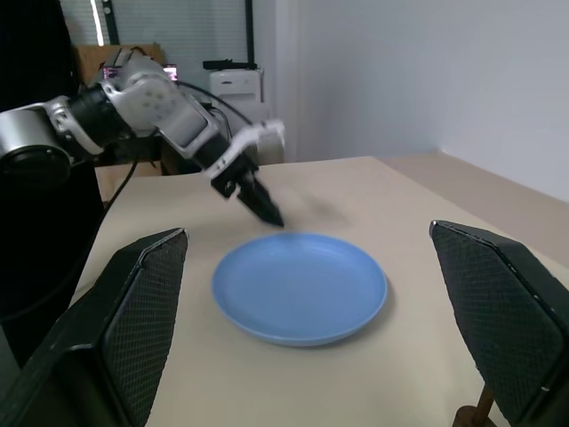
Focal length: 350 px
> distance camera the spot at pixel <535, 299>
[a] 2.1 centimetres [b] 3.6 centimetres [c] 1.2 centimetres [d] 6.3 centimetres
d
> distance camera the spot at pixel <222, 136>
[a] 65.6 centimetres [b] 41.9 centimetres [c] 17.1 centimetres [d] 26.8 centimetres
b
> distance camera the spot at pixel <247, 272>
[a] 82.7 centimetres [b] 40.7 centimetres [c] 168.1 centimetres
b
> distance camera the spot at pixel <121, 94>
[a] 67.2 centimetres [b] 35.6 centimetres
b
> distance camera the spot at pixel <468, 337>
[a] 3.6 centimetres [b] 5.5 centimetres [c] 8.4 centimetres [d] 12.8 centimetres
c
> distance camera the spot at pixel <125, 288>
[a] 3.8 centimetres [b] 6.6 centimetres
b
